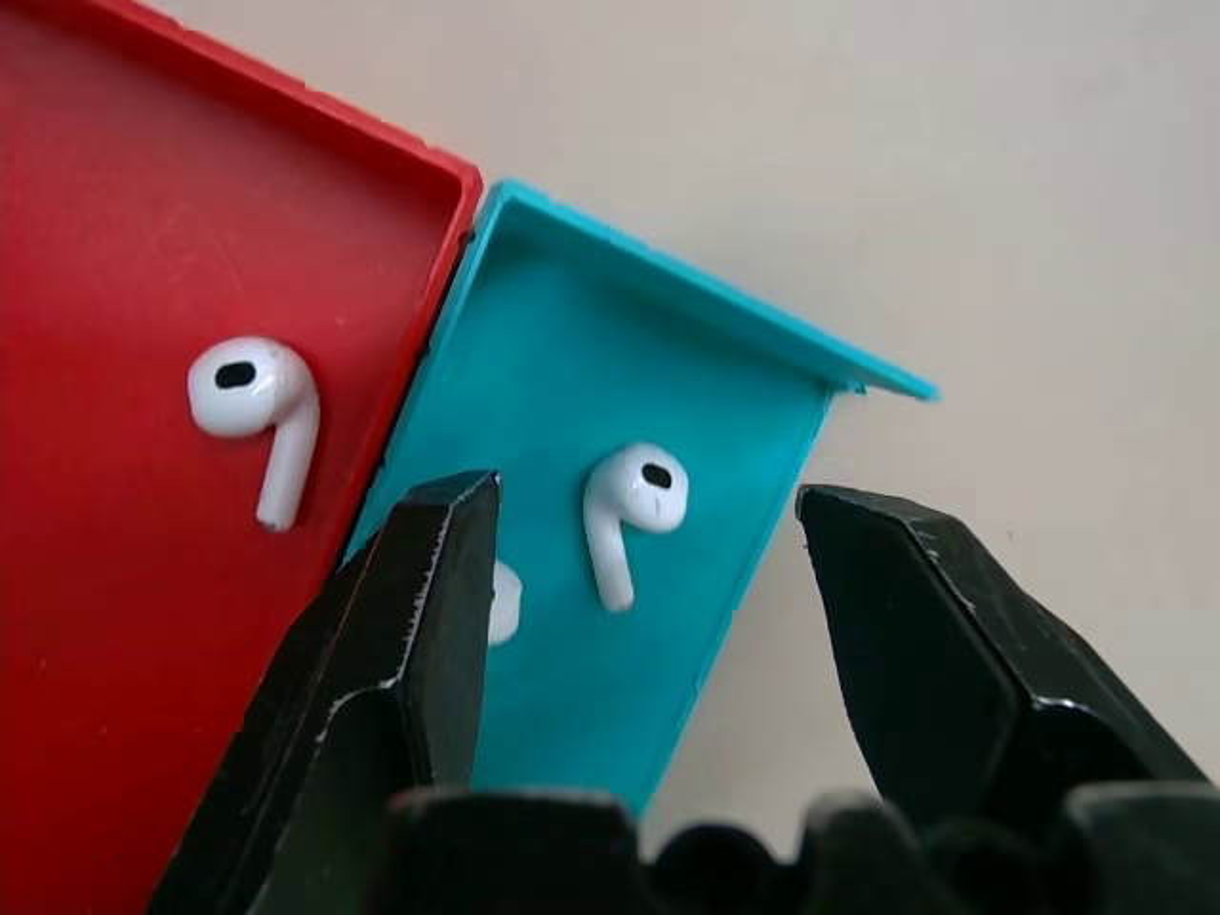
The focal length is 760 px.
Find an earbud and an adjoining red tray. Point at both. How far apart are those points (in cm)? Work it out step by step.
Earbud: pixel (248, 386), depth ≈ 11.1 cm
Adjoining red tray: pixel (197, 201), depth ≈ 11.9 cm
Difference in the image plane ≈ 3.2 cm
Depth difference = 11.9 − 11.1 = 0.8 cm
Straight-line distance = √(difference in the image plane² + depth difference²) = √(3.2² + 0.8²) = 3.3 cm
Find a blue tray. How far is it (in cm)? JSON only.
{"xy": [582, 344], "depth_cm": 12.7}
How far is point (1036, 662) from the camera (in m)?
0.063
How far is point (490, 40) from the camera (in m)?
0.120
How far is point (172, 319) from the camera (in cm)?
12.1
